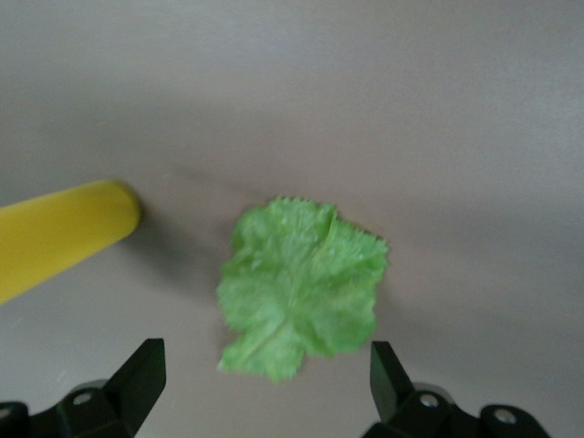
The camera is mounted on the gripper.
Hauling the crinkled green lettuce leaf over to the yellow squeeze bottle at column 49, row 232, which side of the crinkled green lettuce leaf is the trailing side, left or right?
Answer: right
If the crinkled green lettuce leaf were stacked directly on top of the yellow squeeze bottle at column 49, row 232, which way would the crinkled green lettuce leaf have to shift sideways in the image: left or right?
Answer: left
